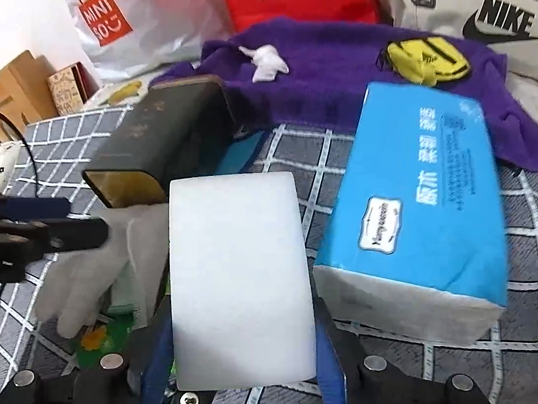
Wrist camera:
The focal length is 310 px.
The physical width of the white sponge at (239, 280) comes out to 49 millimetres.
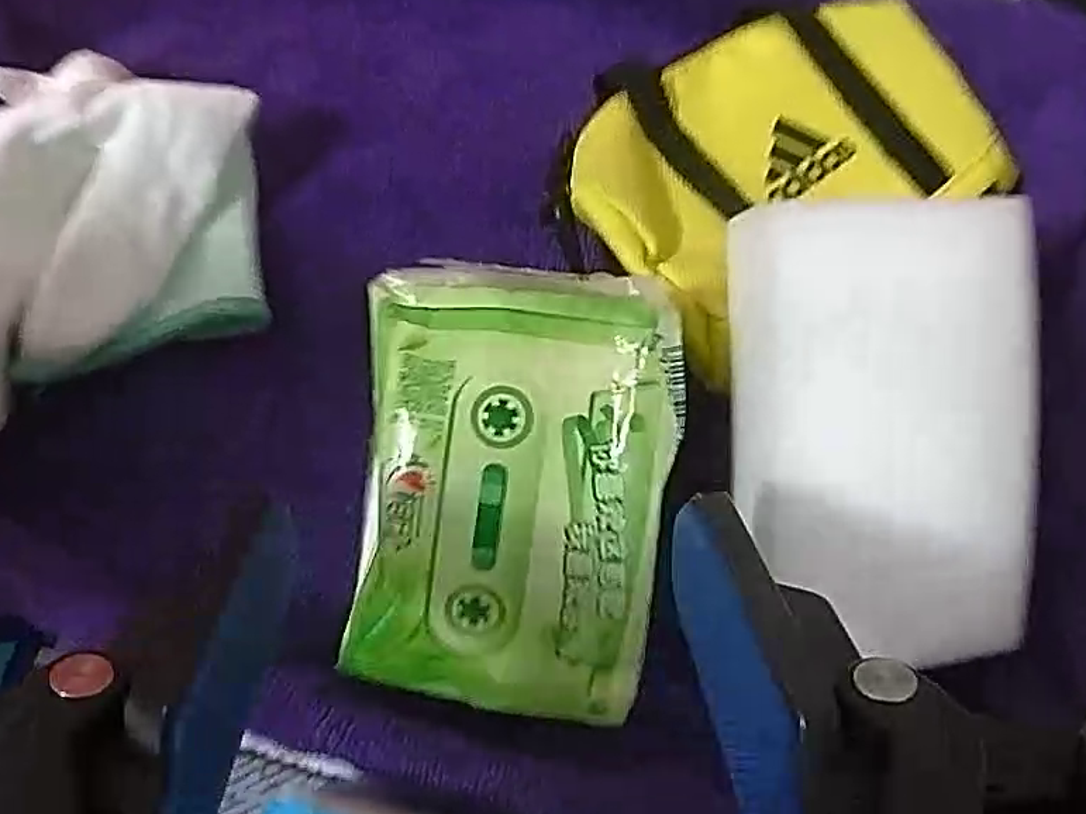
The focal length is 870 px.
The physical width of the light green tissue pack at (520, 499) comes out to 48 millimetres.
